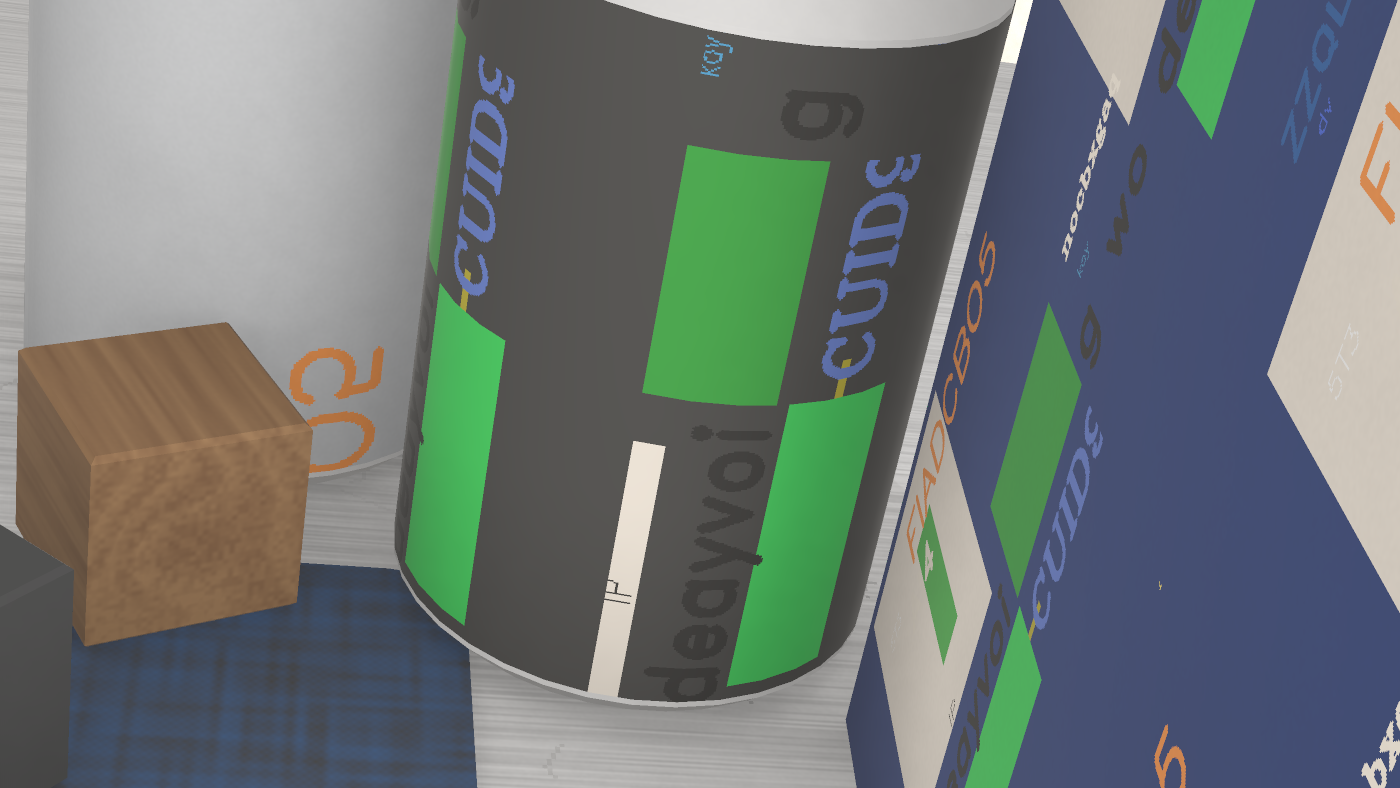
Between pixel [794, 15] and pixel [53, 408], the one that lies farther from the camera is pixel [53, 408].
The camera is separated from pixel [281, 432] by 297 mm.
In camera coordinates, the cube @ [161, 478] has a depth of 290 mm.
